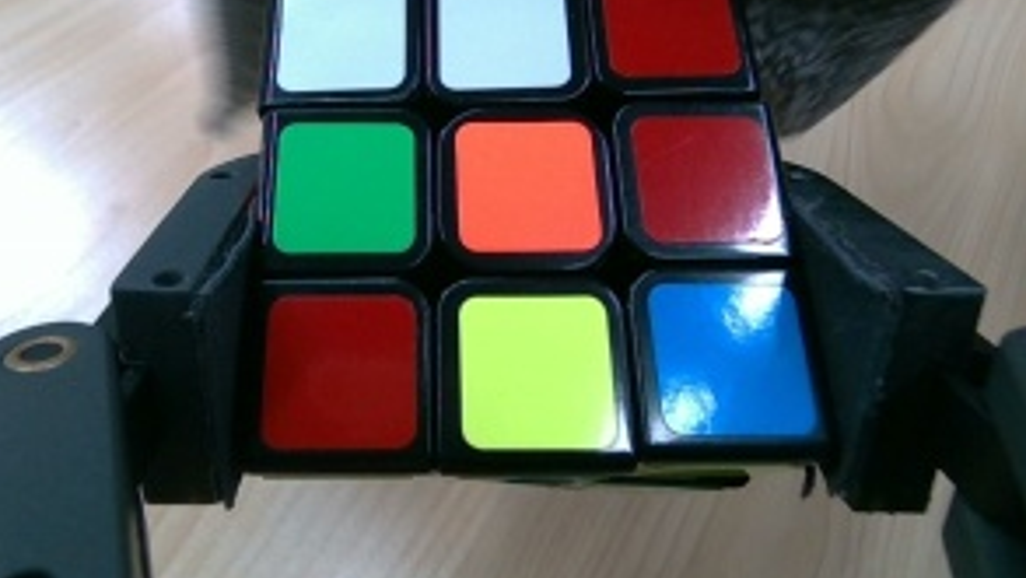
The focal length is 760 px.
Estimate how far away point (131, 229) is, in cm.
26.3
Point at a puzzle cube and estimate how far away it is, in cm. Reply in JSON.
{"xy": [527, 211], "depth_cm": 8.9}
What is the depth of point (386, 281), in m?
0.087
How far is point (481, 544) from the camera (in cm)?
16.9
